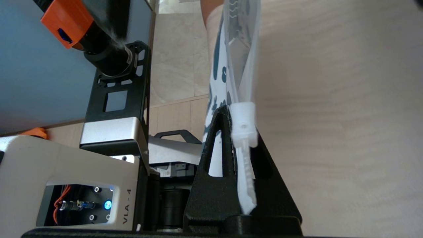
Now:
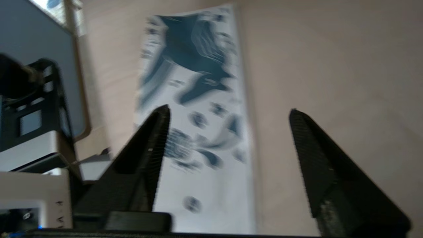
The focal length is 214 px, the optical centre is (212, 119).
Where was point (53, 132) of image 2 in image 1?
[135, 119]
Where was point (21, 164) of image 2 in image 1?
[101, 140]
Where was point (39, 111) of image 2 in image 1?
[125, 92]
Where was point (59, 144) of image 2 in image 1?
[137, 132]
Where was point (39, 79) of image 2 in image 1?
[133, 62]
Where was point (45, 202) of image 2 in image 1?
[118, 188]
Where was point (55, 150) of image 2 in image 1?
[133, 137]
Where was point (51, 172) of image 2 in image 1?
[126, 157]
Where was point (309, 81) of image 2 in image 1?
out of view
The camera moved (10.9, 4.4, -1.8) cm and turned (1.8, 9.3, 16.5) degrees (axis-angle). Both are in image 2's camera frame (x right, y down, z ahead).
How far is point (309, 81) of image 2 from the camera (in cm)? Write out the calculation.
Match in image 1: out of view, so can't triangulate
Estimated depth ≈ 19.3 cm
